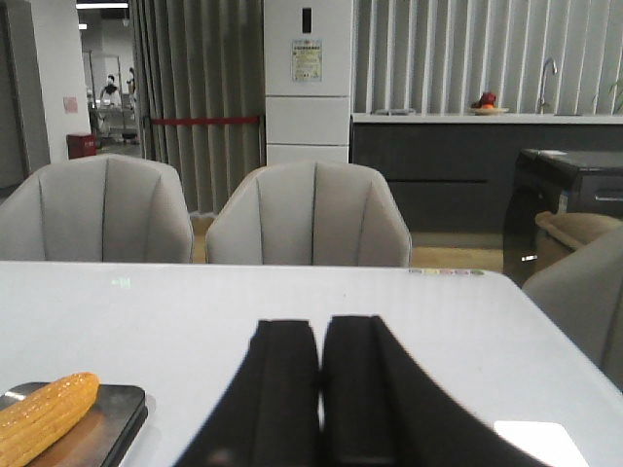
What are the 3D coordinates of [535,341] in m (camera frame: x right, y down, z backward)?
(0.308, 0.161, -0.656)

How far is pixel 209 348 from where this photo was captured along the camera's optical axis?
2.055 feet

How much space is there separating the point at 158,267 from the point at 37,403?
545 millimetres

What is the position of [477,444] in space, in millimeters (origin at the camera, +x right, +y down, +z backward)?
(23, 31, -67)

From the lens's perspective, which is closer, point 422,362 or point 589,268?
point 422,362

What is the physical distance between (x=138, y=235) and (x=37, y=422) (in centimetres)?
85.0

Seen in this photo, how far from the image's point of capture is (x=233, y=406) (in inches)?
3.10

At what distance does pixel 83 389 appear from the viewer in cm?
41.8

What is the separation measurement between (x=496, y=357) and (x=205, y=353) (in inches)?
14.59

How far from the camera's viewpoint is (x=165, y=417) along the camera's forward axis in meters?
0.491

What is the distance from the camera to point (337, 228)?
1.179 metres

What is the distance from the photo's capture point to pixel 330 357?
0.097m

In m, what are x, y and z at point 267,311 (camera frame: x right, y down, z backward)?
(-0.064, 0.137, -0.735)

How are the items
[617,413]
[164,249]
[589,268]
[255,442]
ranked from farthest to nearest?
[164,249] → [589,268] → [617,413] → [255,442]

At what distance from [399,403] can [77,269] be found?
3.106 feet

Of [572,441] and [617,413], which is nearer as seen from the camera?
[572,441]

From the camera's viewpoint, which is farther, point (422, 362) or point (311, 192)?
point (311, 192)

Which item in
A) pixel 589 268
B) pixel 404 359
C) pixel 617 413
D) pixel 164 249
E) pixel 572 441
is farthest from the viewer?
pixel 164 249

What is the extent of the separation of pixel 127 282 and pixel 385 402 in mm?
834

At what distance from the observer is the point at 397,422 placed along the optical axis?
0.076 m

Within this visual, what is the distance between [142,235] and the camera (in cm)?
118.5

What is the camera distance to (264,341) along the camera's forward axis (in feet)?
0.333

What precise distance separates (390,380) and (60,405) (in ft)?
1.308
